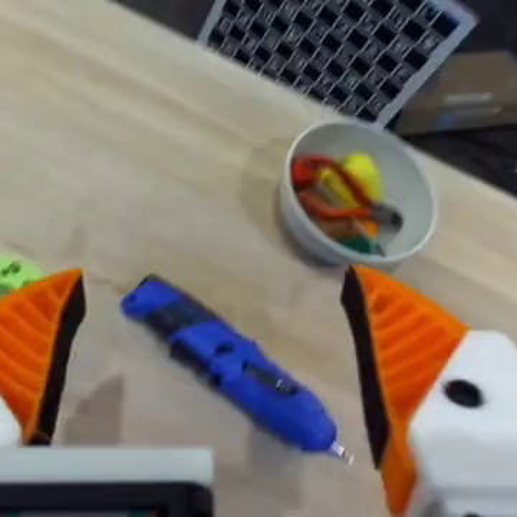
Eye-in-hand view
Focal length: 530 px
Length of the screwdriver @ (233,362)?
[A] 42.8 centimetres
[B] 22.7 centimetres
[B] 22.7 centimetres
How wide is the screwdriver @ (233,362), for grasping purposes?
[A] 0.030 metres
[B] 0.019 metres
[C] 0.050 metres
[C] 0.050 metres
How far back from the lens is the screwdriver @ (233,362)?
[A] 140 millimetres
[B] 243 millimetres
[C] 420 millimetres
[C] 420 millimetres
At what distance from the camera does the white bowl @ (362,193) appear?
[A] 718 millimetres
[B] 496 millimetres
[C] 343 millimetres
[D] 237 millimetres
[B] 496 millimetres
